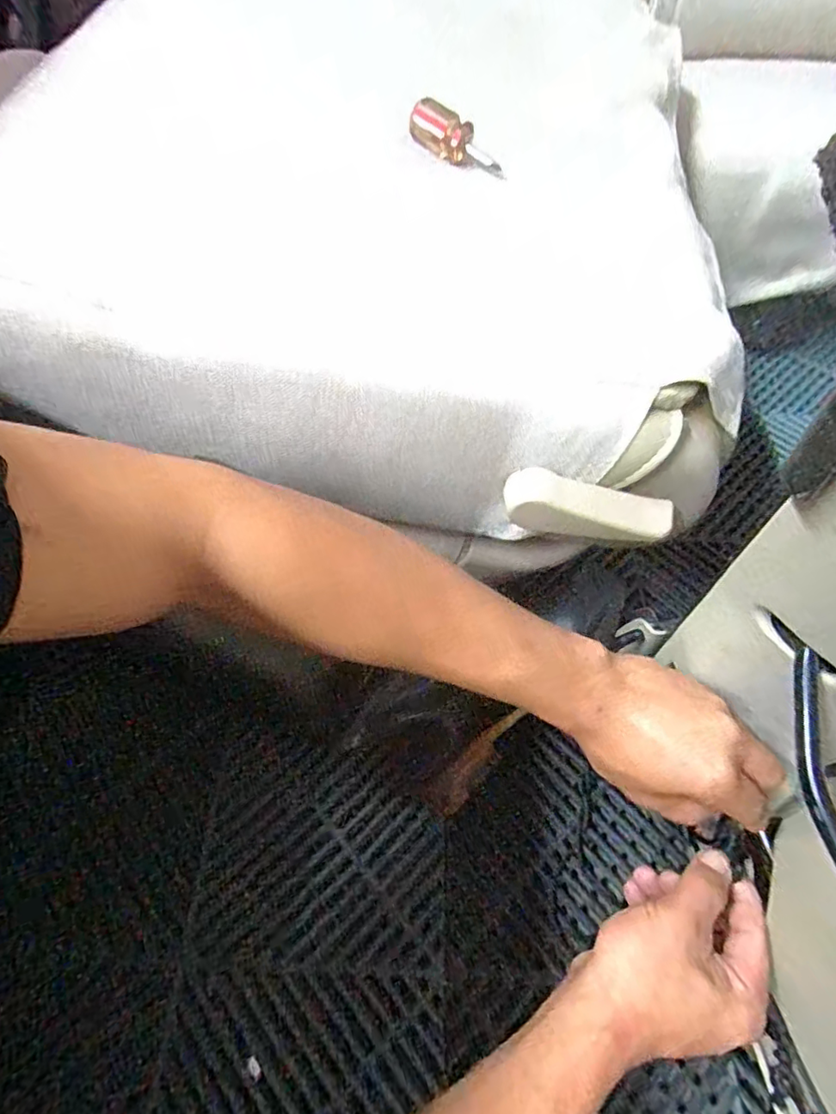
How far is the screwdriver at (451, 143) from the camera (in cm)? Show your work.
Opposite edges: (409, 114), (504, 176)
Real span across the line of sight ≈ 8.5 cm
Apparent span = √((504 − 409)² + (176 − 114)²) = 113 px
Focal length ≈ 560 px
Depth = focal length × real span ÷ apparent span = 560 × 8.5 ÷ 113 = 42.1 cm
